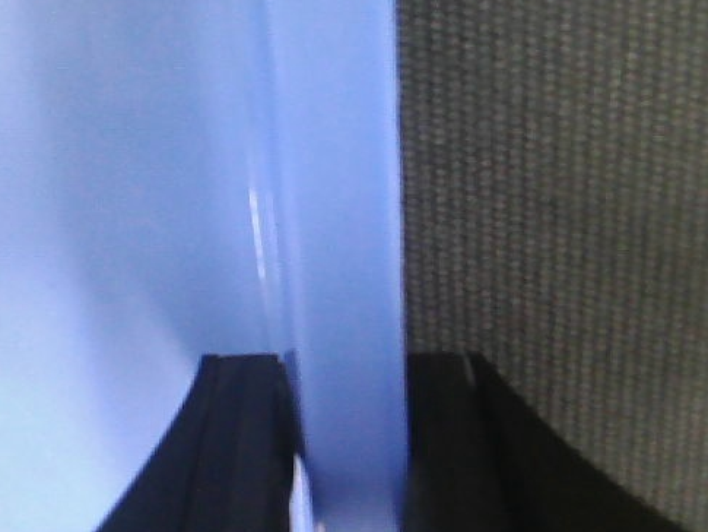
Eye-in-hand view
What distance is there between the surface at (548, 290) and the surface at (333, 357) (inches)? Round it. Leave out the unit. 2
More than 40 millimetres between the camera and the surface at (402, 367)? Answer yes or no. Yes.
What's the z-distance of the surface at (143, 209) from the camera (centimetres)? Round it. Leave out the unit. 11
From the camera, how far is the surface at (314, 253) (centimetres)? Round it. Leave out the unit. 8
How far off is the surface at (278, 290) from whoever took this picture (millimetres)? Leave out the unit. 113
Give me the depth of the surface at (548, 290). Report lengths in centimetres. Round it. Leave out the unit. 12
